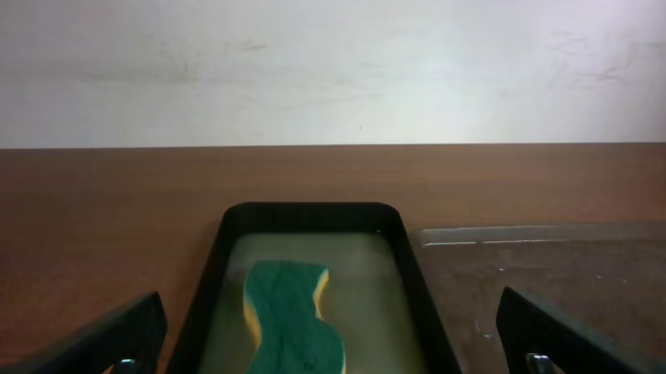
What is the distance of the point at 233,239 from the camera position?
1.193 feet

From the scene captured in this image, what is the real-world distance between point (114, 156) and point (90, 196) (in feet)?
0.431

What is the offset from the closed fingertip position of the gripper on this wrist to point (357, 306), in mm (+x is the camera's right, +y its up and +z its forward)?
(21, -72, 202)

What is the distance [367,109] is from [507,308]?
0.555 metres

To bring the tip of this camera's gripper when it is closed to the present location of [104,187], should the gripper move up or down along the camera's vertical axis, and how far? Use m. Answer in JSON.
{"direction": "up", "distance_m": 0.034}

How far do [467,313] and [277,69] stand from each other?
18.18 inches

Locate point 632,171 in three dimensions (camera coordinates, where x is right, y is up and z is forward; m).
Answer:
(0.520, 0.028, 0.584)

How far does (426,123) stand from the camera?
0.642m

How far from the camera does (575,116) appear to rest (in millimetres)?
667

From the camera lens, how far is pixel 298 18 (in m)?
0.530

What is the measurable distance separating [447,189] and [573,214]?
16.8 centimetres

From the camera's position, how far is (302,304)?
0.862ft

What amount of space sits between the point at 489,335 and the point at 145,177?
0.486 metres

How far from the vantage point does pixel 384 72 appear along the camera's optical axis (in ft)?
1.923

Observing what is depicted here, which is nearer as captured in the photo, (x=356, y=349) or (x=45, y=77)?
(x=356, y=349)

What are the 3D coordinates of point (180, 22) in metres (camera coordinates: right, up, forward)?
(-0.237, 0.255, 0.516)

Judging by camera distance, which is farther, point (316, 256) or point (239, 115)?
point (239, 115)

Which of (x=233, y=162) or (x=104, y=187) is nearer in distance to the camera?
(x=104, y=187)

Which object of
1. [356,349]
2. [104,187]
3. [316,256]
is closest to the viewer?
[356,349]

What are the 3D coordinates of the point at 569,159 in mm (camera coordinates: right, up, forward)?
(435, 52, 618)

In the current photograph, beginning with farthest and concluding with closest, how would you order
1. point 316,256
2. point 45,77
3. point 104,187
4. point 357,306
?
1. point 45,77
2. point 104,187
3. point 316,256
4. point 357,306

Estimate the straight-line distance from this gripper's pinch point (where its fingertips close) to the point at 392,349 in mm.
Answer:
201

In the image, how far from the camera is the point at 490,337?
280 mm

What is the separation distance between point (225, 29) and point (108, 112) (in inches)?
9.81

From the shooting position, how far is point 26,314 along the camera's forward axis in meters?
0.286

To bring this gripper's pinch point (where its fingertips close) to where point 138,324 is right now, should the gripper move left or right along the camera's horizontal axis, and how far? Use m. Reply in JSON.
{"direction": "left", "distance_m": 0.047}

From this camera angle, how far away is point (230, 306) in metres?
0.292
